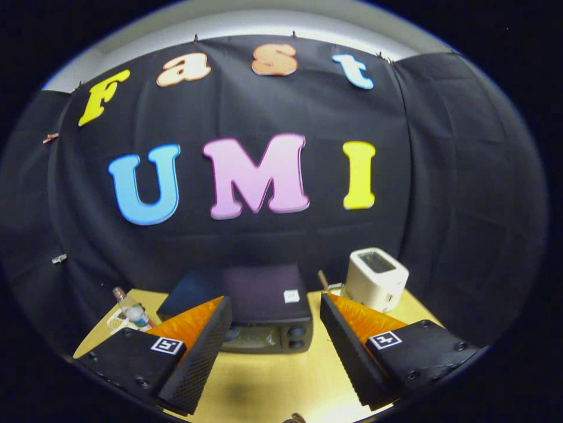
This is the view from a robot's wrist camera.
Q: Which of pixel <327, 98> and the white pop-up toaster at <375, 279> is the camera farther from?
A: Pixel <327, 98>
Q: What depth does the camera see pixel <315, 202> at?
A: 72.3 cm
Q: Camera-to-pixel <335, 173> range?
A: 72.3 cm
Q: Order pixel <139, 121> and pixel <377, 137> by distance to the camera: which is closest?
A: Pixel <139, 121>
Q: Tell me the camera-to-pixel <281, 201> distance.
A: 69.8 cm
